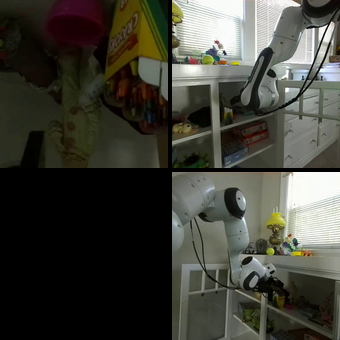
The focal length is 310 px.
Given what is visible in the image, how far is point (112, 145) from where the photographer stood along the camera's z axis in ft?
1.983

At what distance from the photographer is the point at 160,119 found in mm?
260

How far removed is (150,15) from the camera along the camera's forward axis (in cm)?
22.8

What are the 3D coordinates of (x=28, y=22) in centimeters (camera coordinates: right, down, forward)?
(-6.6, -7.1, 36.4)

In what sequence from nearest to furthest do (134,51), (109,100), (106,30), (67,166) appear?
(134,51), (109,100), (106,30), (67,166)

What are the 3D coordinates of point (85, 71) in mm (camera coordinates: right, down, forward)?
(2, -16, 394)

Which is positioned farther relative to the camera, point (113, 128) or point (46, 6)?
point (113, 128)

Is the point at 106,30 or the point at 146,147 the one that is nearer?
the point at 106,30

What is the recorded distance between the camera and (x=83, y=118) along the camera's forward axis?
14.40 inches

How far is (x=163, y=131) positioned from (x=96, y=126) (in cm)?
10.4

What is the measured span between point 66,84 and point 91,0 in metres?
0.128

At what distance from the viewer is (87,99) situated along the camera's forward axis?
0.361 metres

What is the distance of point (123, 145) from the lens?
2.003ft

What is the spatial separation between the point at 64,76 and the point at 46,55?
40 millimetres

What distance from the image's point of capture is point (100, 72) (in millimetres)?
369

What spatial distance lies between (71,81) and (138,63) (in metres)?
0.178

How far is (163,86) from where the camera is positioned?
222 millimetres

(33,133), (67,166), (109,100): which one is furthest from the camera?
(67,166)

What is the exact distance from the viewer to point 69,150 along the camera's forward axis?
36.3cm

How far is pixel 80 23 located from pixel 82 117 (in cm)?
11.2

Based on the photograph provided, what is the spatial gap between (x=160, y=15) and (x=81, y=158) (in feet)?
0.655

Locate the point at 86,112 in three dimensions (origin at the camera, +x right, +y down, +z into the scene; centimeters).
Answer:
(0.3, 3.4, 36.1)
